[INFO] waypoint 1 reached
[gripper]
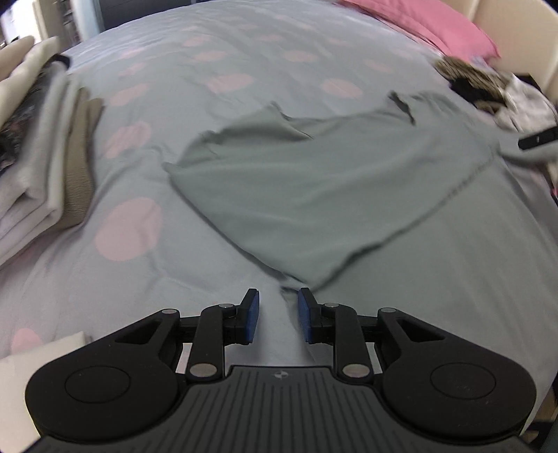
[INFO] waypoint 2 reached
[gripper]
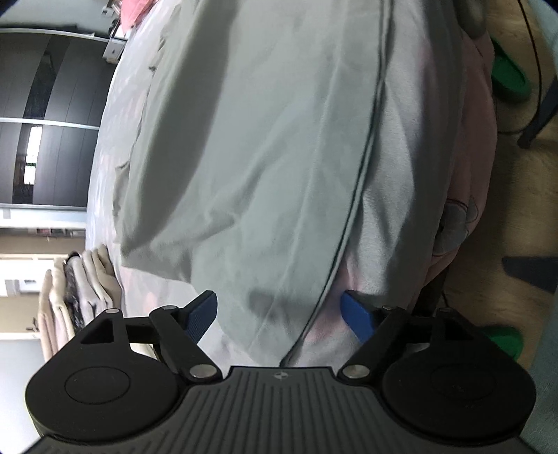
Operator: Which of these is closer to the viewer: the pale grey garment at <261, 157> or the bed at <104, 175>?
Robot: The pale grey garment is closer.
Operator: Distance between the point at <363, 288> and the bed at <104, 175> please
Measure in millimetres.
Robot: It comes to 922 millimeters.
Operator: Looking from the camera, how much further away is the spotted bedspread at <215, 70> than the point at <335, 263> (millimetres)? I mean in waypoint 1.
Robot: My estimate is 187 millimeters.
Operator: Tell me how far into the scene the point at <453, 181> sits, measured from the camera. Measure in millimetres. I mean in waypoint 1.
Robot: Roughly 257 millimeters.
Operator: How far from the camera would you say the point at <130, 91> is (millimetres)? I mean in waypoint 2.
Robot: Looks like 584 millimeters.
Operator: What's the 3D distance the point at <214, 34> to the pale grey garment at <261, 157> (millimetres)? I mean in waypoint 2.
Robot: Estimated: 157 millimeters.
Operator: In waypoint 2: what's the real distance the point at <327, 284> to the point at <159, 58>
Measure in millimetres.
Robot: I get 501 millimeters.
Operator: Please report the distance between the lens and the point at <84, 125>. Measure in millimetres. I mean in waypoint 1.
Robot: Somewhere near 244 millimeters.
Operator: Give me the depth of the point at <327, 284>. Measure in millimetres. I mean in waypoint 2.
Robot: That's 135 millimeters.
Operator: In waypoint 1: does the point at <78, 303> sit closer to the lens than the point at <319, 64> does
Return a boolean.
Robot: true
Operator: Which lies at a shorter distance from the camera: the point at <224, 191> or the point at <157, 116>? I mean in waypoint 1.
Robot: The point at <224, 191> sits closer.
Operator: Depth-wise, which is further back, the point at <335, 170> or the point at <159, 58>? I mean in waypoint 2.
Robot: The more distant is the point at <159, 58>.
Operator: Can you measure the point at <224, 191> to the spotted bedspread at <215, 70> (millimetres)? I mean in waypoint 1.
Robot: About 298 millimeters, straight-line.
